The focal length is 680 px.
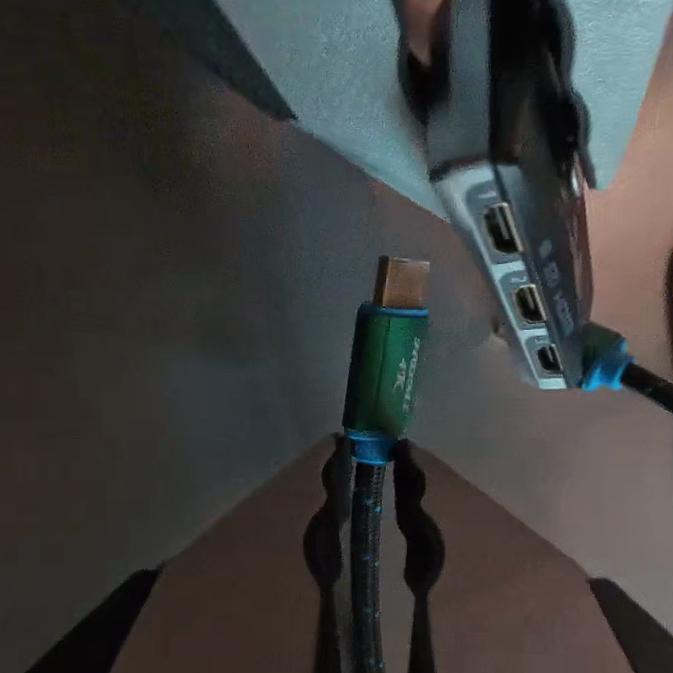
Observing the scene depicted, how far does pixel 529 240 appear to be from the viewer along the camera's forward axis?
141 mm

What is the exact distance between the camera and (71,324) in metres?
0.131

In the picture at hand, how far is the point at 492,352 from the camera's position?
0.722 feet

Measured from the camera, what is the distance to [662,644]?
75mm

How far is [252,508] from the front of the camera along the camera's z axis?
0.107 m
